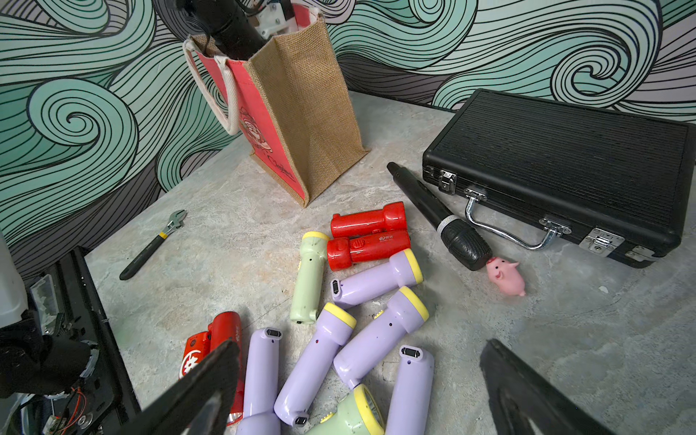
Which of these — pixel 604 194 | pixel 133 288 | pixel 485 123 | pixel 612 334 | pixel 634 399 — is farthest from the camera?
pixel 133 288

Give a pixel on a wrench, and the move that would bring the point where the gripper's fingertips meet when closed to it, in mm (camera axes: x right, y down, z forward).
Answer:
(155, 244), offset (-399, 5, 393)

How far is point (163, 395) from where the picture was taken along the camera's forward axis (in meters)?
0.07

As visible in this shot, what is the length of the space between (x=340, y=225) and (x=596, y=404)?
342 millimetres

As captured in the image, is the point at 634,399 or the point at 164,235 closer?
the point at 634,399

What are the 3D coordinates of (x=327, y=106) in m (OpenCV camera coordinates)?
(-0.046, -0.172, 0.417)

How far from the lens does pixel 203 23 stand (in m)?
0.32

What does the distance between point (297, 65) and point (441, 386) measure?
433mm

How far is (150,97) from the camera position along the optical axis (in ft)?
1.79

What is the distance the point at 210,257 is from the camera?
453 millimetres

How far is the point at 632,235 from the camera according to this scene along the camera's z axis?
26.7 centimetres

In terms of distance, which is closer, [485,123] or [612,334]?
[612,334]

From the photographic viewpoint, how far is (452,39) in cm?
48.9

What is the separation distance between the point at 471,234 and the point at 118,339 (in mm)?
560

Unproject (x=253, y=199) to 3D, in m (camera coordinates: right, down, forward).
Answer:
(-0.214, -0.032, 0.522)

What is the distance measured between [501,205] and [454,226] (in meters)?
0.08

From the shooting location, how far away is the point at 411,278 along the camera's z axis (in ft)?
1.05

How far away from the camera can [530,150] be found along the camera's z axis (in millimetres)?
358
